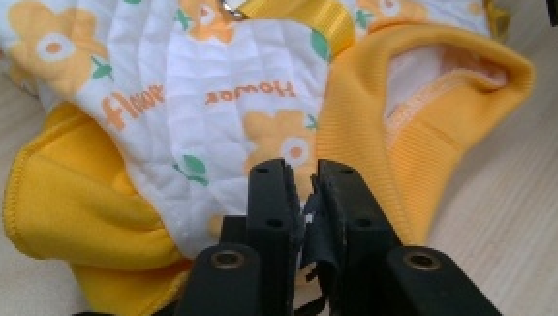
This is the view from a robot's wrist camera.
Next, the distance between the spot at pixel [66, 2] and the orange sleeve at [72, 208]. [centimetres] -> Roughly 6.8 centimetres.
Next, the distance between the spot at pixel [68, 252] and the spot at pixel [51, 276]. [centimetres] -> Roughly 3.0 centimetres.
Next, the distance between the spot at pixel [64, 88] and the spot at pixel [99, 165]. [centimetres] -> Roughly 2.3 centimetres.
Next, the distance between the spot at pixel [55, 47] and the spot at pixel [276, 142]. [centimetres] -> Roughly 6.8 centimetres.
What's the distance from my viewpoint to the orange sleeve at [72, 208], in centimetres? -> Around 10.0 centimetres.
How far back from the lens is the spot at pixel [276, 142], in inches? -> Approximately 4.7 inches.
